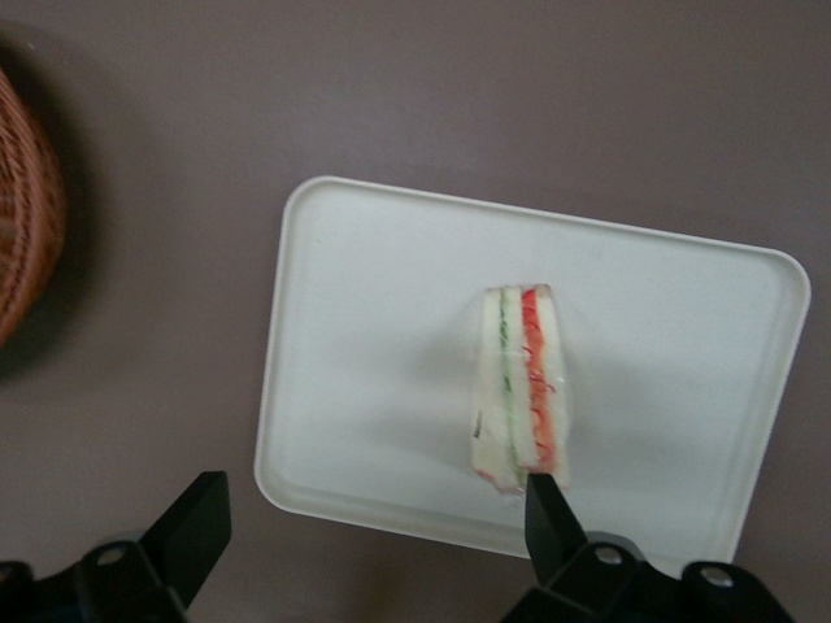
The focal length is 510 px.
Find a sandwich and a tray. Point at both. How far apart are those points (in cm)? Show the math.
Sandwich: pixel (520, 391), depth ≈ 31.6 cm
Tray: pixel (365, 338), depth ≈ 38.7 cm
Difference across the image ≈ 10.9 cm
Depth difference = 38.7 - 31.6 = 7.1 cm
Distance = sqrt(difference across the image^2 + depth difference^2) = sqrt(10.9^2 + 7.1^2) = 13.0 cm
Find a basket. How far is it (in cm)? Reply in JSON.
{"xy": [26, 209], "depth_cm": 33.2}
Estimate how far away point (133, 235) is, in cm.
39.0
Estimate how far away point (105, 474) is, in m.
0.42
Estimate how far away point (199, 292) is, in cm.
39.3
